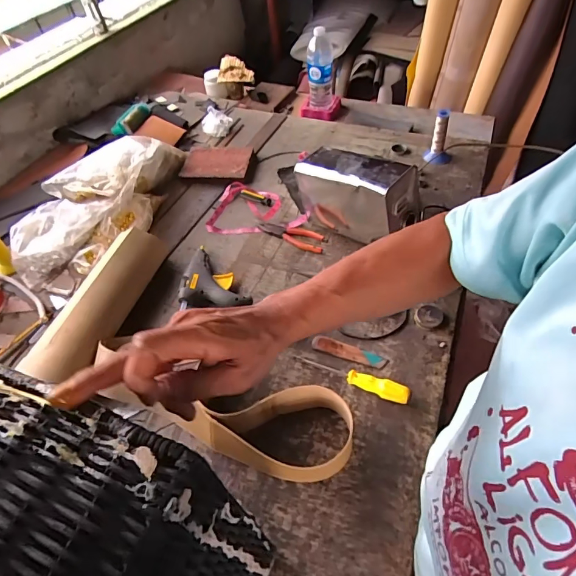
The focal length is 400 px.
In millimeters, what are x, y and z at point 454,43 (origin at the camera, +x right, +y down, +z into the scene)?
(676, -995, 1548)

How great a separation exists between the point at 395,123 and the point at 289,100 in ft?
1.307

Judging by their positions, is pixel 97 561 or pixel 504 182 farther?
pixel 504 182

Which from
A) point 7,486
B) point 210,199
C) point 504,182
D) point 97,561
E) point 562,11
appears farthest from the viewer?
point 504,182

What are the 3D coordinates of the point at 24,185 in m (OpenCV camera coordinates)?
(-0.766, -0.306, 1.167)

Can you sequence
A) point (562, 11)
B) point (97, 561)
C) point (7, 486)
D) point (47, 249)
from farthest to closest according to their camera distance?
point (562, 11)
point (47, 249)
point (7, 486)
point (97, 561)

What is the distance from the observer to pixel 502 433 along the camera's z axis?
0.308m

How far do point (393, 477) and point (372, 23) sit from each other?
230.4 centimetres

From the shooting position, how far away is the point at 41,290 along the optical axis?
2.933 ft

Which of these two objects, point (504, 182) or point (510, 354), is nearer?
point (510, 354)

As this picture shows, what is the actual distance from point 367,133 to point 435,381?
31.27 inches

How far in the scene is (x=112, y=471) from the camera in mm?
226

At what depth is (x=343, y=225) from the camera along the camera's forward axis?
36.33 inches

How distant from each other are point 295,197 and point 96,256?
0.501 meters

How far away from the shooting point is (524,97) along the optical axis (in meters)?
1.454

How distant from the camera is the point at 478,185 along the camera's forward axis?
980 mm

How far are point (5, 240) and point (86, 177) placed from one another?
23.9 centimetres

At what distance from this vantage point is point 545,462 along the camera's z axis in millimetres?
258

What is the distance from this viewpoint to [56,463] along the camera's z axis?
0.233 meters

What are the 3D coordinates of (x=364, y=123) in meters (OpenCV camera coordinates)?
(0.240, -0.521, 1.227)

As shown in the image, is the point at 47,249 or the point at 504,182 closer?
the point at 47,249

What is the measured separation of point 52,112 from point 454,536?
1502mm

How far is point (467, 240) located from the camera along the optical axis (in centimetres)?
36.8
